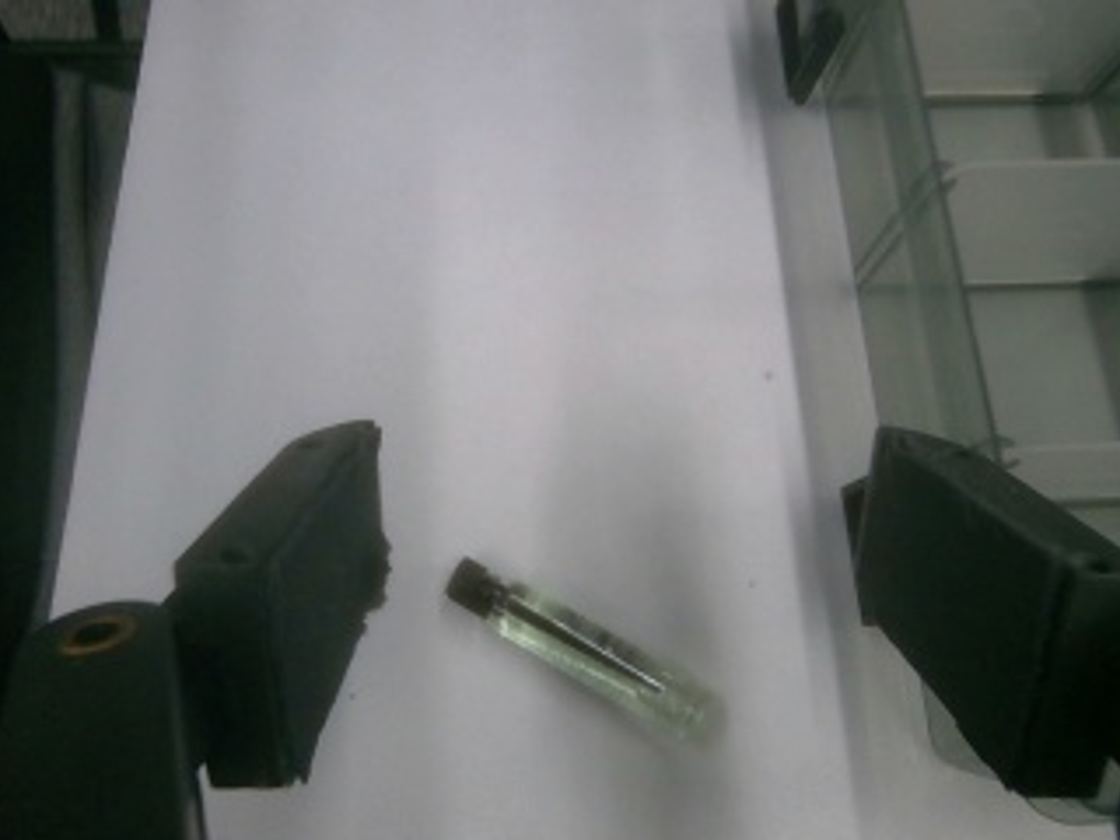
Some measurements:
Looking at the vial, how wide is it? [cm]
~1.0 cm
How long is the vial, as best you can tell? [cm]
~5.5 cm
